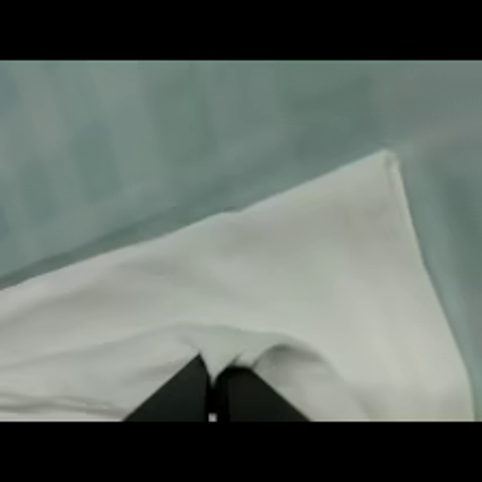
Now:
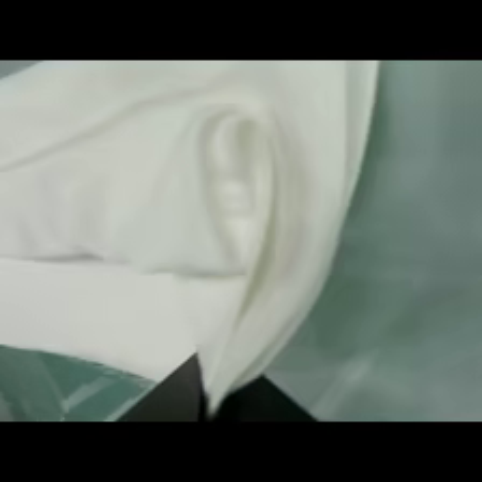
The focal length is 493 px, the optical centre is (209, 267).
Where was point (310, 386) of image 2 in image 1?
out of view
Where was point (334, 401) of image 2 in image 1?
out of view
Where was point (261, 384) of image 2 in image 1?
on the gripper
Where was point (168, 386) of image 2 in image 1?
on the gripper
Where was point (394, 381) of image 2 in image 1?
out of view
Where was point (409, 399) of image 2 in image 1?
out of view
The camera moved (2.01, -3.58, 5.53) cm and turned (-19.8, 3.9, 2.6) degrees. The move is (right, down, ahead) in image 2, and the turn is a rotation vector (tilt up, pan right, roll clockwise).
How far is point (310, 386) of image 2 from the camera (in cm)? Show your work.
Match in image 1: out of view, so can't triangulate
Estimated depth ≈ 21.2 cm
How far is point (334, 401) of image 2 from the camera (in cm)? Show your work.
Match in image 1: out of view, so can't triangulate
Estimated depth ≈ 20.9 cm
